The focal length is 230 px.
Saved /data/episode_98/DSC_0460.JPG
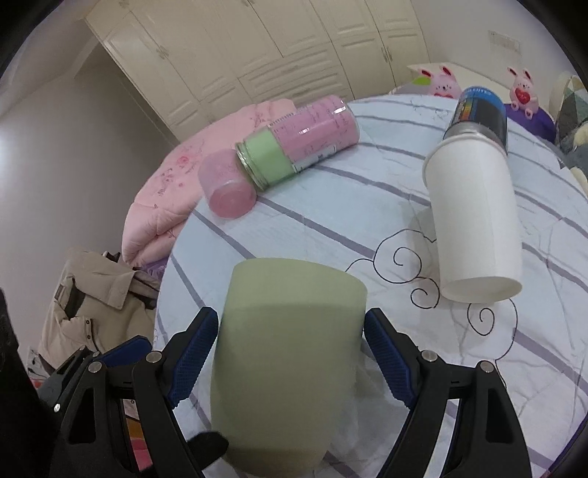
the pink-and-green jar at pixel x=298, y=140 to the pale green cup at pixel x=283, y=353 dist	0.21m.
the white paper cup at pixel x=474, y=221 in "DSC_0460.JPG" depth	0.09m.
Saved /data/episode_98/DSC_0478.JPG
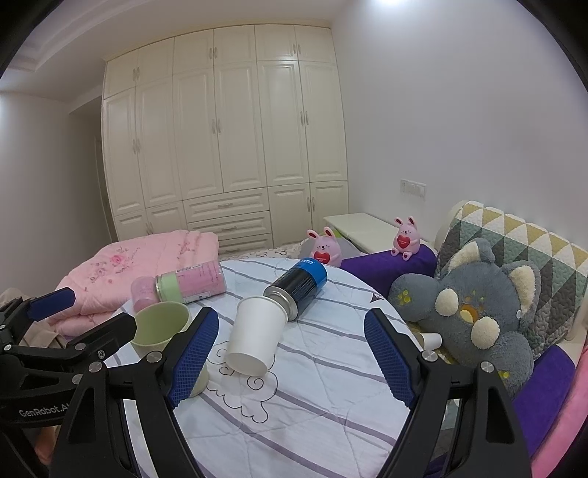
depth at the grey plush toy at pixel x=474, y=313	0.48m.
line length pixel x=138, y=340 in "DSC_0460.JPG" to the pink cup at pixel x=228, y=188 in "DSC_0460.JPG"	0.17m.
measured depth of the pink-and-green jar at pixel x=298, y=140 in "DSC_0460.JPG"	0.22m.
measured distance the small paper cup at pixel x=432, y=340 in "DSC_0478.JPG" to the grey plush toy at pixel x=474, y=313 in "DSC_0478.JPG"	0.17m.
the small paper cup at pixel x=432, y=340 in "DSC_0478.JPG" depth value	0.58m.
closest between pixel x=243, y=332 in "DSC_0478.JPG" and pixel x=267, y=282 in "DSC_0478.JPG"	Pixel x=243, y=332 in "DSC_0478.JPG".
